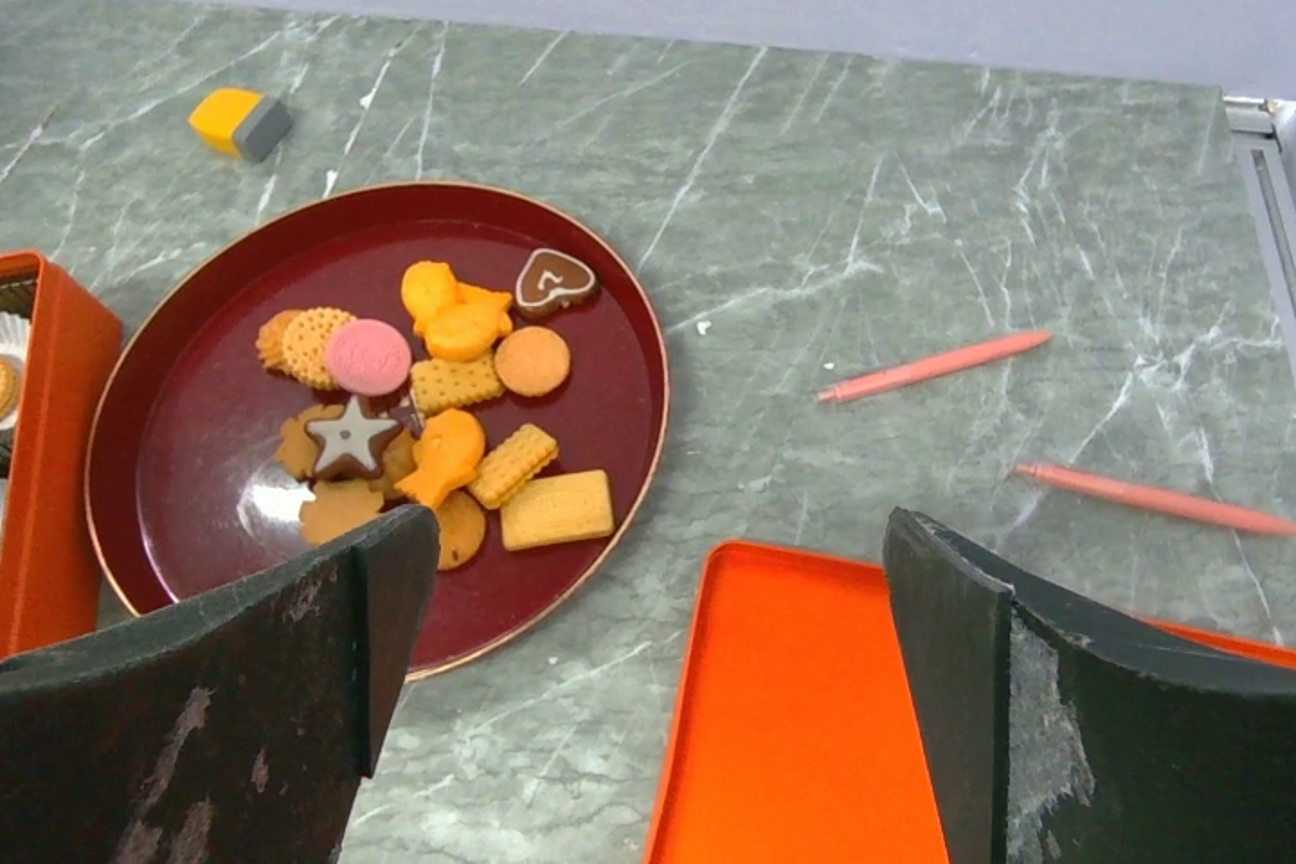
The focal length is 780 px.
I need the width of the orange cookie near 533,350.
Answer:
approx. 4 centimeters
Find the depth of the orange box near 42,612.
Answer:
approx. 35 centimeters
How far is the orange box near 42,612 from the orange cookie near 533,350?
Answer:
approx. 26 centimeters
